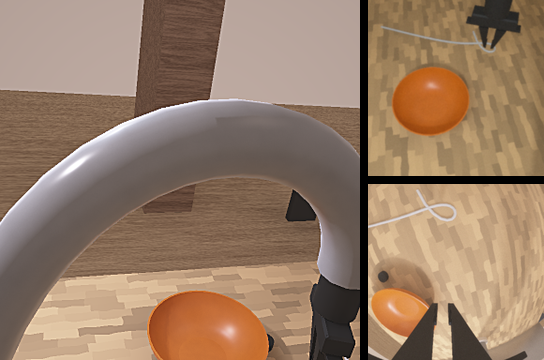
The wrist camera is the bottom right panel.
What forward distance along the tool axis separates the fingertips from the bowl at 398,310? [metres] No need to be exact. Approximately 0.13 metres
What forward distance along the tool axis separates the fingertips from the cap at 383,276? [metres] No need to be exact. Approximately 0.12 metres
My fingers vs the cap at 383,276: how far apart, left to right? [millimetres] 162 millimetres left
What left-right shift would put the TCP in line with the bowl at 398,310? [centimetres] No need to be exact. 15 centimetres left
